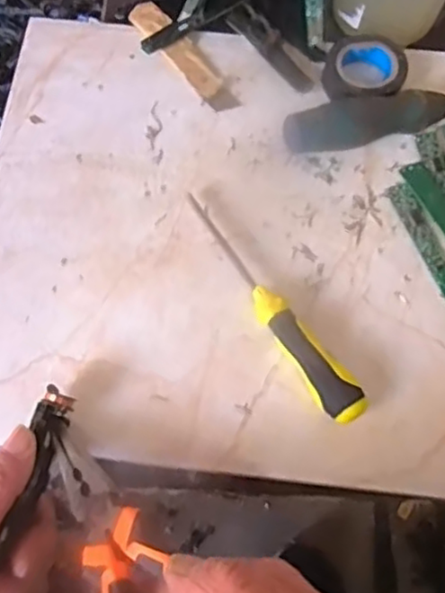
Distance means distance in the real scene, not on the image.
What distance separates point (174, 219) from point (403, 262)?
13.6 cm

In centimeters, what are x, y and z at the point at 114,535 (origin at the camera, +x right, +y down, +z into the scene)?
(-4.7, 10.4, 29.2)

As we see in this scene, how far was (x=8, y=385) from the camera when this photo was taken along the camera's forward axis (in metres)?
0.353

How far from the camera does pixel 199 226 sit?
39.6 centimetres

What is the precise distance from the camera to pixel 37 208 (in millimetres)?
390

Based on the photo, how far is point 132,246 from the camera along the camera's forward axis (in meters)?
0.388

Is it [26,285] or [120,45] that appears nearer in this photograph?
[26,285]

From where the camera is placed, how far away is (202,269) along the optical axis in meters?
0.386

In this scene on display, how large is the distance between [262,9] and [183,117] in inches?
4.03

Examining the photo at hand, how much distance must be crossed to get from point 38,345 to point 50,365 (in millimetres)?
13

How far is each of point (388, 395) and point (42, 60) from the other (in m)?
0.301

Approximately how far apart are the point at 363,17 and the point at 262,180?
136mm

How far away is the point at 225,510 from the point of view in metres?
0.769

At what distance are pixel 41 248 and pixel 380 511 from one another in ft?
1.813

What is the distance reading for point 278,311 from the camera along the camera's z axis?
0.364 meters

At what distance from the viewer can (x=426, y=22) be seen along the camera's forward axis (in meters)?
0.454

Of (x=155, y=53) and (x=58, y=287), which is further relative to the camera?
(x=155, y=53)

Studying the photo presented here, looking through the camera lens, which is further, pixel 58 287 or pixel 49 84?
pixel 49 84

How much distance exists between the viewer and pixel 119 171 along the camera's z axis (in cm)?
40.5

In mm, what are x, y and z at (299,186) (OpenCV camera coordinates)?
(47, -68, 410)

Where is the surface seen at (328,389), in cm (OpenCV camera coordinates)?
(5.4, 4.8, 35.4)
